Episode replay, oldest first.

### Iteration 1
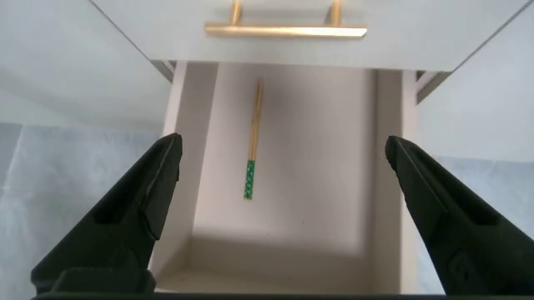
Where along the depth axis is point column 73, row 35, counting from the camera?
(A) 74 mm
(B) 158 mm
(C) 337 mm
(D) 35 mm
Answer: (C) 337 mm
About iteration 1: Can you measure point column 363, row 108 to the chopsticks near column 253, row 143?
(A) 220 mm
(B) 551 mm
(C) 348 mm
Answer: (A) 220 mm

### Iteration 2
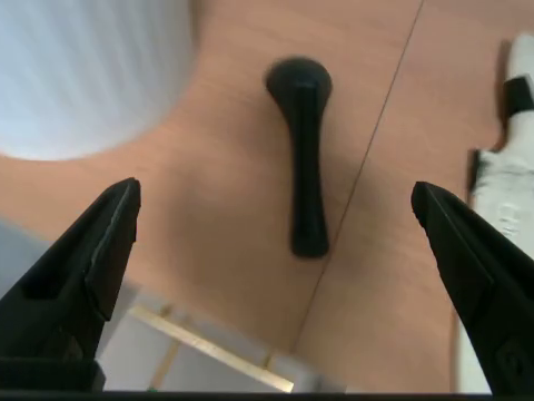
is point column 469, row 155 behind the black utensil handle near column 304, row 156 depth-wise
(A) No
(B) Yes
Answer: (B) Yes
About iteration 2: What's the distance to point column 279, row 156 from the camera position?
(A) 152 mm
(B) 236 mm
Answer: (B) 236 mm
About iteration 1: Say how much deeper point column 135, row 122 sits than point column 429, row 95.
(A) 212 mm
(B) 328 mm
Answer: (B) 328 mm
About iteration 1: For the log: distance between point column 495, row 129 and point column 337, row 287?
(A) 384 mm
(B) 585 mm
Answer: (A) 384 mm
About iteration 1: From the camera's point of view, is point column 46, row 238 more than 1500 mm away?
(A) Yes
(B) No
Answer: (B) No
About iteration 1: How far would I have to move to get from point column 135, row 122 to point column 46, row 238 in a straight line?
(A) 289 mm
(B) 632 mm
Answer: (B) 632 mm
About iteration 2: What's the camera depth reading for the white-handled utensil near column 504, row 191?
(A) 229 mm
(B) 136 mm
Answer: (A) 229 mm
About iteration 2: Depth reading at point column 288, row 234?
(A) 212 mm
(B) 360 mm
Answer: (A) 212 mm
